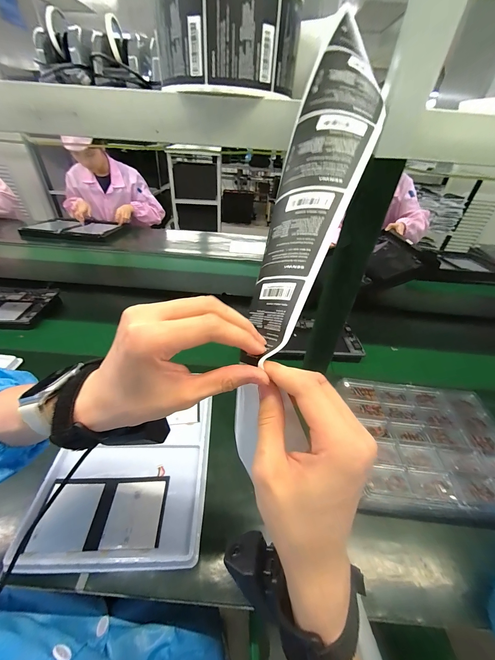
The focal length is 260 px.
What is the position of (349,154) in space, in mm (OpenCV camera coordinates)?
(85, -145, 228)

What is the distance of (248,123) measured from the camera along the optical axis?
0.34m

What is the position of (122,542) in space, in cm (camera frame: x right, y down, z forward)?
(-17.0, 28.9, 32.9)

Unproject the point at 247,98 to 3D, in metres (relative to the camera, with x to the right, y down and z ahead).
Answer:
(-0.001, -0.274, 0.328)

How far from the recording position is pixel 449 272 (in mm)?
1100

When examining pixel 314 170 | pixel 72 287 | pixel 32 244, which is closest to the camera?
pixel 314 170

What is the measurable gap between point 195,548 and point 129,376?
0.31 m

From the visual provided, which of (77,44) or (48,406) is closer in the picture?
(48,406)

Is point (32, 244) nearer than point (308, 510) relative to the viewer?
No

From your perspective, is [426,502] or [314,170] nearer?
[314,170]

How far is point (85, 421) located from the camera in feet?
0.61

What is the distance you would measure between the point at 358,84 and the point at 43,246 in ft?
4.57

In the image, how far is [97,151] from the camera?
4.205 feet

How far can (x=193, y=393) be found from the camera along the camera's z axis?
0.18 meters

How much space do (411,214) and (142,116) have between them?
1352 millimetres

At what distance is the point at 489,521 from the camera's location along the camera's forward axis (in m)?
0.37

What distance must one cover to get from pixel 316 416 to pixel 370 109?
0.908ft

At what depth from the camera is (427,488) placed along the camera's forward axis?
14.16 inches

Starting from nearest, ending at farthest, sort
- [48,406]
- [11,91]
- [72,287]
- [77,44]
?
1. [48,406]
2. [11,91]
3. [77,44]
4. [72,287]

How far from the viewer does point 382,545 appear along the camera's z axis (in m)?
0.42

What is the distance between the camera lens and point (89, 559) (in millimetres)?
312

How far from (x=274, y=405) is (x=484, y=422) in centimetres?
50.7

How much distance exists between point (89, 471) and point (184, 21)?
59.5cm
